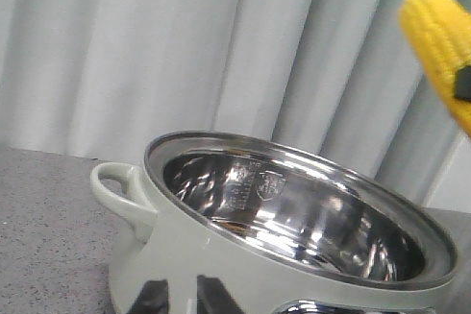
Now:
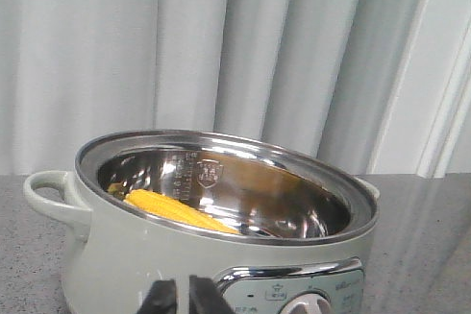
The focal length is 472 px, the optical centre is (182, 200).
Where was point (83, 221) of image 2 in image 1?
[146, 221]
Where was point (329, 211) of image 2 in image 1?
[400, 251]
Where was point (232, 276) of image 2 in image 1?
[297, 308]
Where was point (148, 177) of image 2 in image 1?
[212, 180]
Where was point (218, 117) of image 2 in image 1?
[279, 124]
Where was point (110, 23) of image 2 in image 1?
[187, 15]
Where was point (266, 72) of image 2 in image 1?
[337, 86]
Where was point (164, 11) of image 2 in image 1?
[244, 9]
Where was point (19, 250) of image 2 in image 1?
[66, 233]
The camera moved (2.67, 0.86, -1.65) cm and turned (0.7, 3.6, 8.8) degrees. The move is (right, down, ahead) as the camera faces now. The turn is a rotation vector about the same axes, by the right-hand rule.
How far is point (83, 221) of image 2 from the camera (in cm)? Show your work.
In image 1: (146, 221)
Lens distortion: small
Corrected for the turn = (146, 221) rotated by (-0.7, -3.6, -8.8) degrees = (120, 235)
Disparity in x = 120 - 83 = 37 px
Pixels from centre = 120 - 182 = -62 px
Depth = (focal length * move right - pixels from centre * move ahead) / disparity = (472 * 2.67 - (-62) * (-1.65)) / 37 = (1260.24 - 102.3) / 37 = 1157.94 / 37 = 31.3 cm
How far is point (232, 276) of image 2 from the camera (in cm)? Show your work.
In image 1: (297, 308)
Lens distortion: small
Corrected for the turn = (297, 308) rotated by (-0.7, -3.6, -8.8) degrees = (282, 296)
Disparity in x = 282 - 232 = 50 px
Pixels from centre = 282 - 182 = 100 px
Depth = (focal length * move right - pixels from centre * move ahead) / disparity = (472 * 2.67 - 100 * (-1.65)) / 50 = (1260.24 - (-165)) / 50 = 1425.24 / 50 = 28.5 cm
